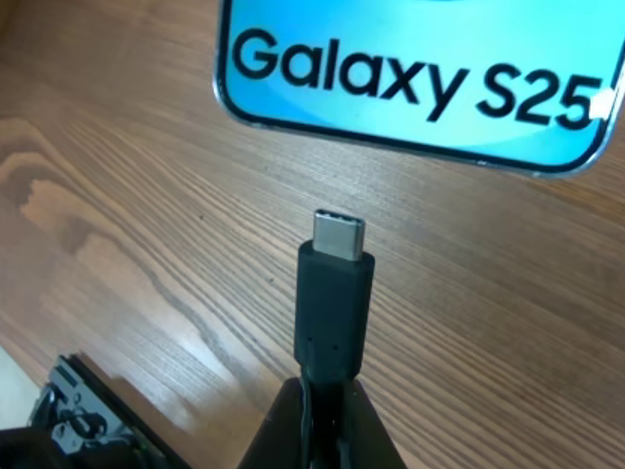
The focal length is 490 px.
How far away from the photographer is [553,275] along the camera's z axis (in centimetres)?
34.4

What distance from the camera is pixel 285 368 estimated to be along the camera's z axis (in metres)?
0.422

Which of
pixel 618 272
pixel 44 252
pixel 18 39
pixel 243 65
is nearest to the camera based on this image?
pixel 243 65

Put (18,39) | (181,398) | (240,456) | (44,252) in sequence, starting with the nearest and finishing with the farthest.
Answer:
(240,456) < (181,398) < (44,252) < (18,39)

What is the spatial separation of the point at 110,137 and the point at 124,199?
3.24 inches

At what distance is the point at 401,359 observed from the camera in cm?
38.1

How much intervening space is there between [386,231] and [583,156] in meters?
0.326

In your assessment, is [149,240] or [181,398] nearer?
[181,398]

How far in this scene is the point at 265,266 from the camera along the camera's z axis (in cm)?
44.6

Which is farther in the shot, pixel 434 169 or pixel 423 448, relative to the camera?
pixel 434 169

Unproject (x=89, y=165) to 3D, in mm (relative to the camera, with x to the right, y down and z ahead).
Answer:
(-259, -81, 571)

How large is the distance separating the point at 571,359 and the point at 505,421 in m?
0.063

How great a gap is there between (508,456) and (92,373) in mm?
400

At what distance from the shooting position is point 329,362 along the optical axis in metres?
0.089

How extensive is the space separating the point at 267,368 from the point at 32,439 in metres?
0.181

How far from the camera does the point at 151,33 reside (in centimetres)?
56.4

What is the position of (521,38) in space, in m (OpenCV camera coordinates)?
(0.033, -0.031, 0.075)

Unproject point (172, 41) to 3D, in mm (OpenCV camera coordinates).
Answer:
(-157, -218, 548)

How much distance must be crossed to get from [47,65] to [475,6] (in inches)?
27.55

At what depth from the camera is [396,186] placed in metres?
0.406

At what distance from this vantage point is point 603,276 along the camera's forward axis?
0.330 meters

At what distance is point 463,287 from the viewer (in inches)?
14.55
